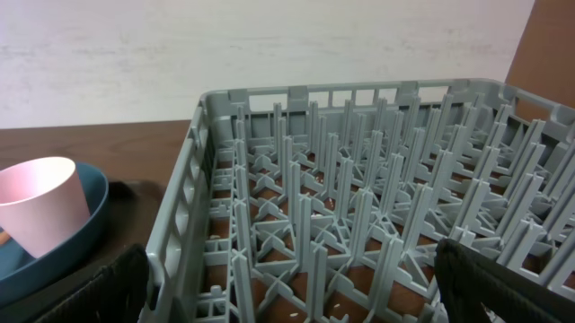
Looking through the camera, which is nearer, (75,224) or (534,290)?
(534,290)

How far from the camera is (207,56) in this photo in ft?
1.748

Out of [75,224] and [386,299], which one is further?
[75,224]

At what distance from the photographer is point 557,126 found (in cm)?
35.7

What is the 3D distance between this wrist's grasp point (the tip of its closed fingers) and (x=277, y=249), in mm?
207

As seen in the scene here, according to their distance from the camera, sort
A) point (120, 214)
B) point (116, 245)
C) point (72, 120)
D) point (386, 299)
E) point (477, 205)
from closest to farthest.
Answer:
point (386, 299) < point (477, 205) < point (116, 245) < point (120, 214) < point (72, 120)

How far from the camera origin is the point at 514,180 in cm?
34.9

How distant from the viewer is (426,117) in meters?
0.479

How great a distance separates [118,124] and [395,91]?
0.525 metres

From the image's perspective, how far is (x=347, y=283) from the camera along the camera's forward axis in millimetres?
252

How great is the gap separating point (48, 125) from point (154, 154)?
0.278 metres

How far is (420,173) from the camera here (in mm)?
395

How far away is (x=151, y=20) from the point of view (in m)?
0.494

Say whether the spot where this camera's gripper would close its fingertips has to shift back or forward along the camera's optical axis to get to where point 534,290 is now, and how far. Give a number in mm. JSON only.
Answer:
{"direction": "back", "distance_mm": 33}

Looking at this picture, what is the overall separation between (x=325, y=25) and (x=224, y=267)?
1.452ft

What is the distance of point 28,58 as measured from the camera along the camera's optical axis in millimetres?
508

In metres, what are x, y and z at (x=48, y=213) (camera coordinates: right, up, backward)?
(-0.210, -0.048, -0.257)

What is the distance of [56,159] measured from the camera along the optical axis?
0.964 ft

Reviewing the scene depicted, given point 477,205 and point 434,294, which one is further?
point 477,205

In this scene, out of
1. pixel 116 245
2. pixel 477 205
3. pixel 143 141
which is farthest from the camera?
pixel 143 141

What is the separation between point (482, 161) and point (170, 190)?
1.065ft

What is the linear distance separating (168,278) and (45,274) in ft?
0.461

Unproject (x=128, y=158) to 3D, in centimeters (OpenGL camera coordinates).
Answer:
(-25.2, 0.3, -46.8)

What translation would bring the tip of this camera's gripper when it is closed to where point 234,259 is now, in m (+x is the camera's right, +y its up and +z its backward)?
(-0.032, -0.029, -0.091)

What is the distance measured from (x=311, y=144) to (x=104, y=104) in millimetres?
415

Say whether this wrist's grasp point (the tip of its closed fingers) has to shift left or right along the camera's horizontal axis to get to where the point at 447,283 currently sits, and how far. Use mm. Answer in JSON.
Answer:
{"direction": "right", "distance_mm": 50}

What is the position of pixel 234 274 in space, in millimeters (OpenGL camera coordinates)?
(-33, -75, -191)
